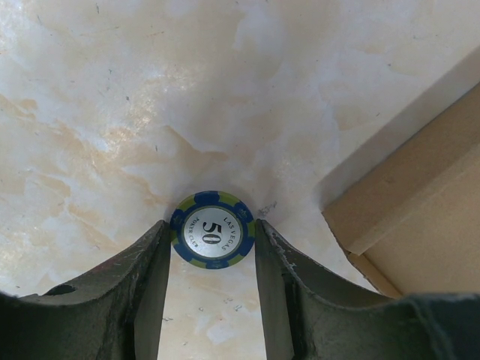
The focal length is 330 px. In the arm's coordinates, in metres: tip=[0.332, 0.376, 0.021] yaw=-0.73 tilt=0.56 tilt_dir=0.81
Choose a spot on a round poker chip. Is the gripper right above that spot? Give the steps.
Round poker chip: pixel (211, 224)
Going straight down, the gripper lands at: (213, 226)
Error right in the picture ≈ -0.001 m
Error up in the picture ≈ 0.002 m
Picture right, in the arm's axes = (cos(yaw), sin(yaw)) = (cos(-0.73), sin(-0.73)) = (0.745, -0.667)
Picture up, in the arm's axes = (-sin(yaw), cos(yaw)) = (0.667, 0.745)
Move = error right × picture right + error up × picture up = -0.001 × (0.745, -0.667) + 0.002 × (0.667, 0.745) = (0.001, 0.002) m
New position = tip + move = (0.332, 0.376) + (0.001, 0.002) = (0.333, 0.378) m
Length of the move = √(0.001² + 0.002²) = 0.002 m
Lined up (within 0.02 m)? 0.002 < 0.02, so yes
